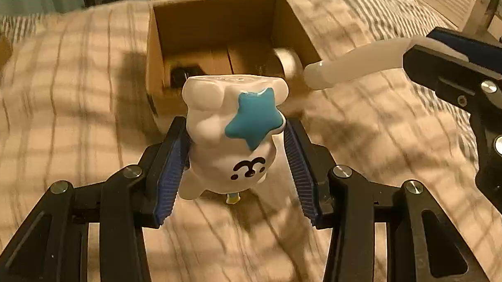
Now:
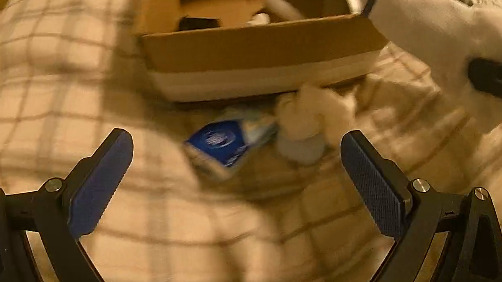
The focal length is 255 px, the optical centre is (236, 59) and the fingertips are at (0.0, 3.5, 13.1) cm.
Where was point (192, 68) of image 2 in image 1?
[181, 113]
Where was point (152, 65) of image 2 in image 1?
[154, 113]
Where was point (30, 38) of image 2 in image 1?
[51, 88]
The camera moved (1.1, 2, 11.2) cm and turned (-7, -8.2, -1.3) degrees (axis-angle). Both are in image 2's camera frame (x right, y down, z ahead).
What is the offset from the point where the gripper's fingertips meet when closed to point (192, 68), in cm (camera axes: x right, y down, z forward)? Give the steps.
Same point in image 1: (181, 113)
Lens distortion: too large to triangulate
Depth: about 19.1 cm
Right of the camera = (x - centre x) * depth / focal length = (192 - 236) * 19.1 / 255 = -3.3 cm
Down from the camera = (y - centre y) * depth / focal length = (68 - 59) * 19.1 / 255 = 0.7 cm
From the fingertips = (right, down, depth) - fingertips = (-3.3, 0.7, 19.1) - (0.0, 3.5, 13.1) = (-3.3, -2.8, 6.0) cm
Between the fingers? no
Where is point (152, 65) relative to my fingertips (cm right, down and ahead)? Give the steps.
Same point in image 1: (154, 113)
Lens distortion: too large to triangulate
Depth: about 18.7 cm
Right of the camera: about -6.3 cm
Down from the camera: about 0.5 cm
From the fingertips = (right, down, depth) - fingertips = (-6.3, 0.5, 18.7) - (0.0, 3.5, 13.1) = (-6.3, -3.0, 5.6) cm
Between the fingers? no
